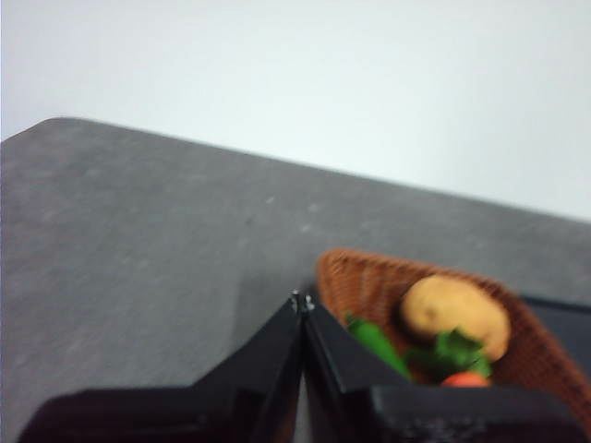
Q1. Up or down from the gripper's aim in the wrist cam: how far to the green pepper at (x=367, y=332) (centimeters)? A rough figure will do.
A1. down: 13

